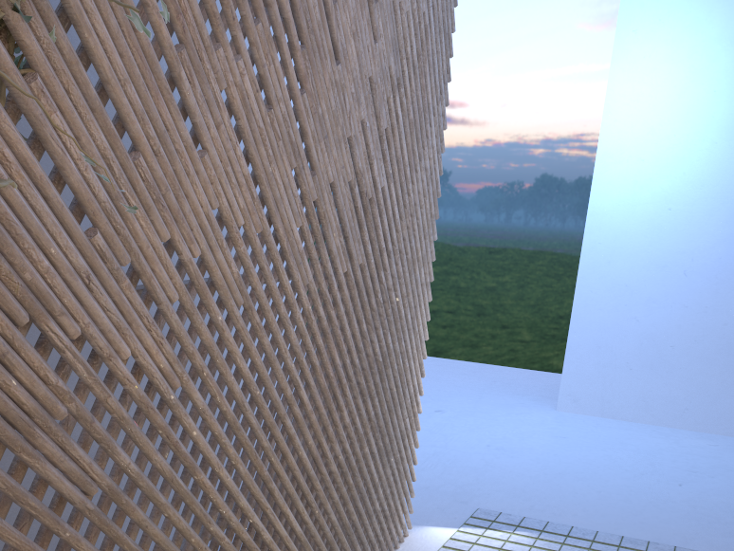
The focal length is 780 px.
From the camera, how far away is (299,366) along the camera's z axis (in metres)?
2.95

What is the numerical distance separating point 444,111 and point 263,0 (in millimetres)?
2104

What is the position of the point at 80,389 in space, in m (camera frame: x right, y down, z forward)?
(-0.65, 0.25, 1.80)

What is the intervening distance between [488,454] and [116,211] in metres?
5.66

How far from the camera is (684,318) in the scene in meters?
8.47

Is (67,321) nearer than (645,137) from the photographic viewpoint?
Yes

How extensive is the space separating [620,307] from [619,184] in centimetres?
120

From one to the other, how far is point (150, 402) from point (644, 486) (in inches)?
211

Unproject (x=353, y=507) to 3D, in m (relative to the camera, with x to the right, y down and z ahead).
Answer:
(-0.07, 1.08, 3.68)

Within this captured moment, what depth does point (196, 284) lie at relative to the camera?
219 cm

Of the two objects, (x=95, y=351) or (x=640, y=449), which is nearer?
(x=95, y=351)

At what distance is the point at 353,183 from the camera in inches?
133

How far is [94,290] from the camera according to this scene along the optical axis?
1759 millimetres

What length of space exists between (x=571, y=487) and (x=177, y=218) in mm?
4897

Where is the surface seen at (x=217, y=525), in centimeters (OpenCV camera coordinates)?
(-46, 73, 231)

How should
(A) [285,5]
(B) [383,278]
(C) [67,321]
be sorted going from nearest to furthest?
(C) [67,321] → (A) [285,5] → (B) [383,278]

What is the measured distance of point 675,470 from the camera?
268 inches

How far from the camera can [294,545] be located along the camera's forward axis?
2.93 meters

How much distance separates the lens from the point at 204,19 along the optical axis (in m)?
2.33

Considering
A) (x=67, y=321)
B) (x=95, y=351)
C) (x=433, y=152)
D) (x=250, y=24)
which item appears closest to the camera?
(x=67, y=321)

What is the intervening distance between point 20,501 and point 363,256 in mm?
2207

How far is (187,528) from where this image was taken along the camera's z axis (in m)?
2.12

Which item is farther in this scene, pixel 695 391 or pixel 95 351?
pixel 695 391
